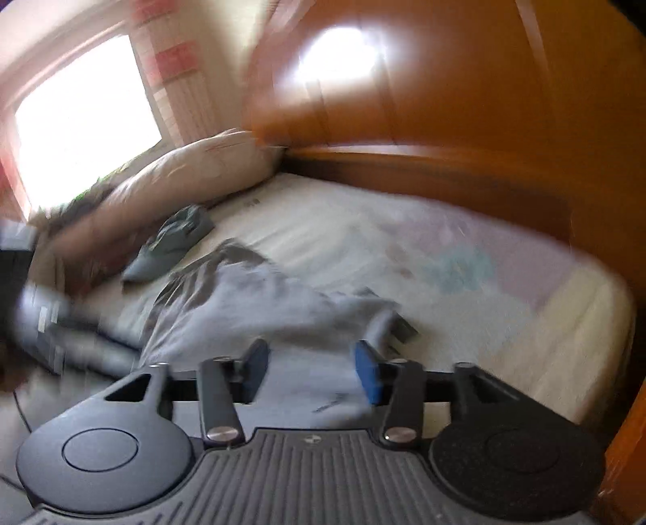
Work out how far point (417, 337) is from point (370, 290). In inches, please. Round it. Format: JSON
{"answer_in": 3}

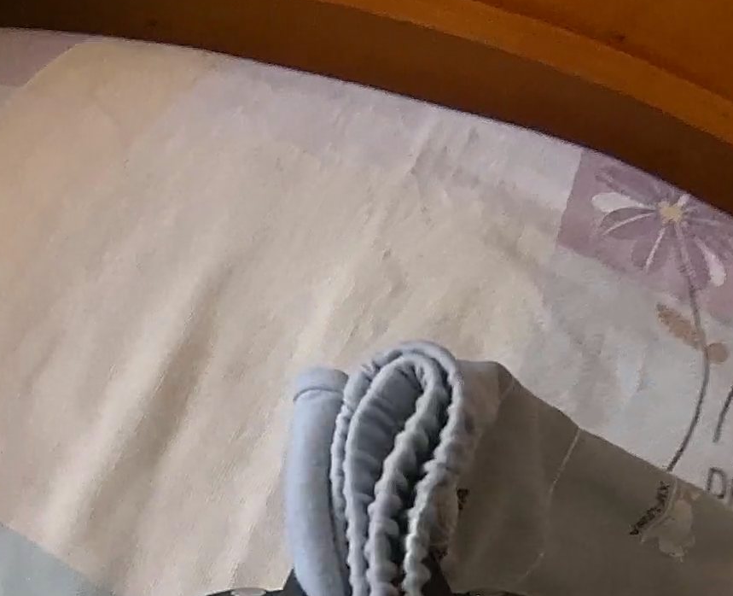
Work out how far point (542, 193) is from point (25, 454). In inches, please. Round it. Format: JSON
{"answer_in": 12}

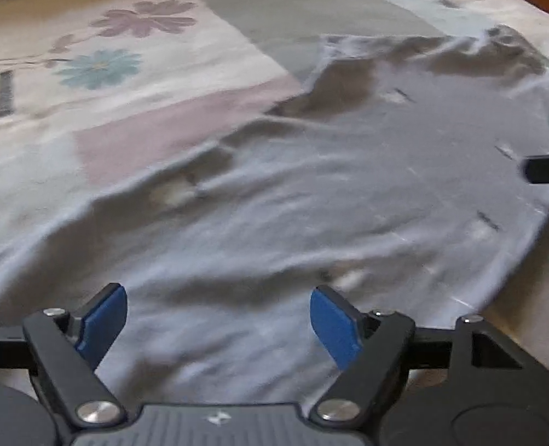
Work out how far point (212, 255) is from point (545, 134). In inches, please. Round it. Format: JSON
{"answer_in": 12}

